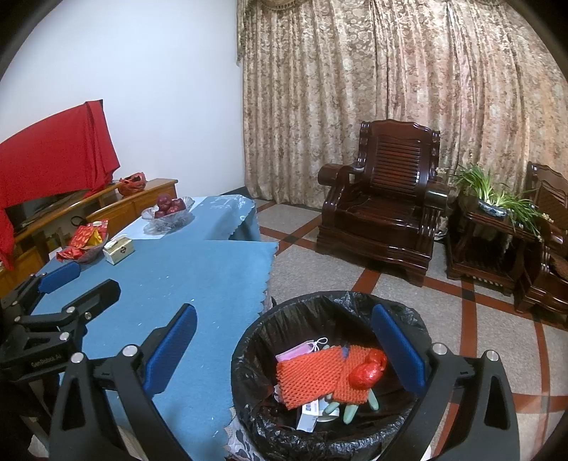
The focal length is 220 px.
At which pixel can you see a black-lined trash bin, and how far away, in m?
(256, 340), 0.367 m

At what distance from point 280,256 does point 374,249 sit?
2.173 ft

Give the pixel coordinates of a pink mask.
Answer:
(298, 351)

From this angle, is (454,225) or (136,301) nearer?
(136,301)

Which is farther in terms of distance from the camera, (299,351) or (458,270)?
(458,270)

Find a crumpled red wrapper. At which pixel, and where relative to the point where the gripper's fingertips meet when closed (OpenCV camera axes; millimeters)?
[367,369], offset (146, 187, 185)

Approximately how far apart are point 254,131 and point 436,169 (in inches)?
82.24

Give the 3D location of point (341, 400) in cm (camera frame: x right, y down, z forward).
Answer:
(10.2, 28.0, 30.2)

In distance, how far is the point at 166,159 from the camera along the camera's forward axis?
5.976ft

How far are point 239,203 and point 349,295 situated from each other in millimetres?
924

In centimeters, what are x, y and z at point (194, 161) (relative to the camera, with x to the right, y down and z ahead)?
(-97.1, -86.8, 210.2)

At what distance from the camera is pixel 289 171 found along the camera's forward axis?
2414mm

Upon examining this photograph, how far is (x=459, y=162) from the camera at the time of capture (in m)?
1.241

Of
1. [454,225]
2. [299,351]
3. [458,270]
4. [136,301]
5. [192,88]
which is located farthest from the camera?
[192,88]

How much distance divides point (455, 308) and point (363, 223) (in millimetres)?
798

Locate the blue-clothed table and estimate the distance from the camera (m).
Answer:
[199, 277], 0.570 m

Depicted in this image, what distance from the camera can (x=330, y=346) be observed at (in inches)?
17.27

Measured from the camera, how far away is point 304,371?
0.344 metres

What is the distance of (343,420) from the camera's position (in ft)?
0.897

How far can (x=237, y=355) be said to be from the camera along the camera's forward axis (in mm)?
327

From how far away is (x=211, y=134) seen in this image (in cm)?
217.2
